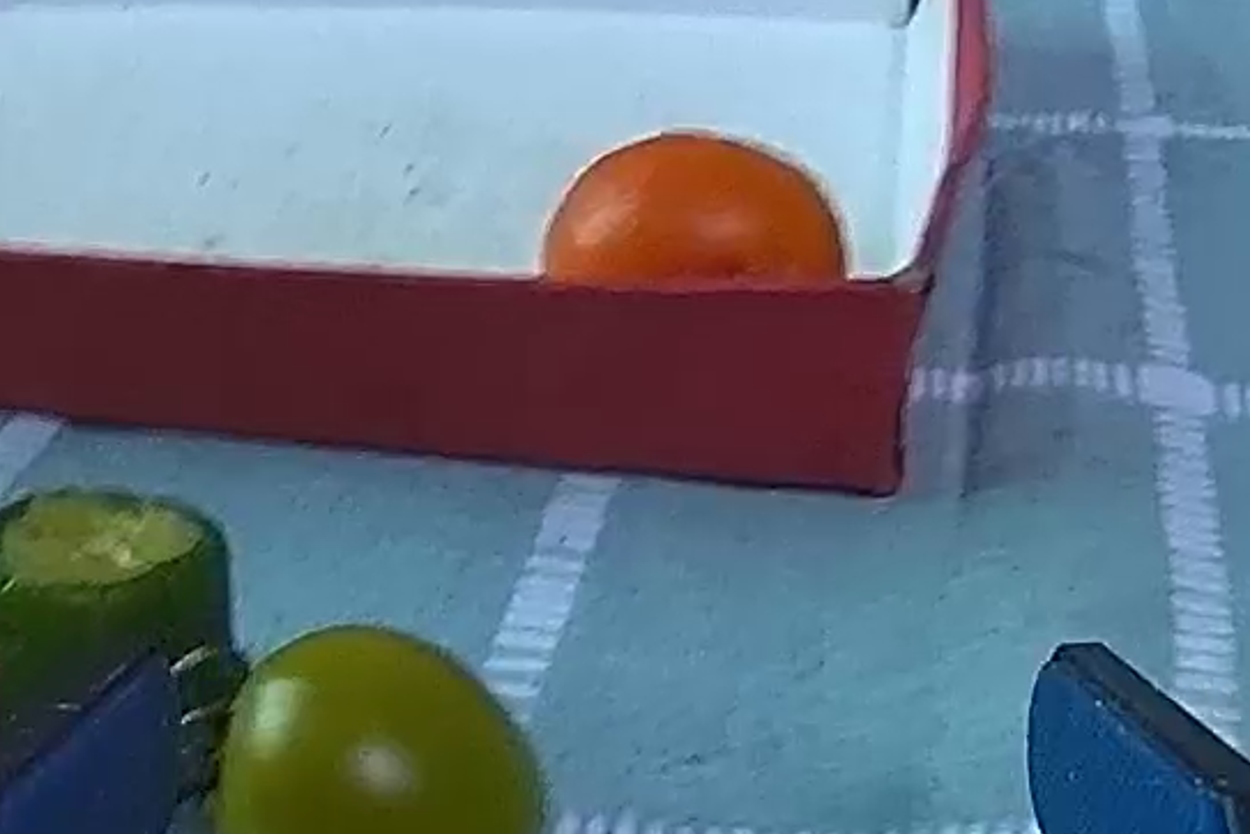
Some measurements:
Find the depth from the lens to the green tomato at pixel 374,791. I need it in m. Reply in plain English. Looking through the camera, the green tomato at pixel 374,791 is about 0.163 m away.
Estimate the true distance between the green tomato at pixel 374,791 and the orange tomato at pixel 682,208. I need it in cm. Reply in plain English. Taking depth into account, the green tomato at pixel 374,791 and the orange tomato at pixel 682,208 are 10.9 cm apart.
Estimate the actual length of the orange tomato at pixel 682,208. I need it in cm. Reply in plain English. The longest visible dimension of the orange tomato at pixel 682,208 is 4.1 cm.
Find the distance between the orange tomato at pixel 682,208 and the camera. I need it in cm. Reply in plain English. The orange tomato at pixel 682,208 is at a depth of 24.8 cm.
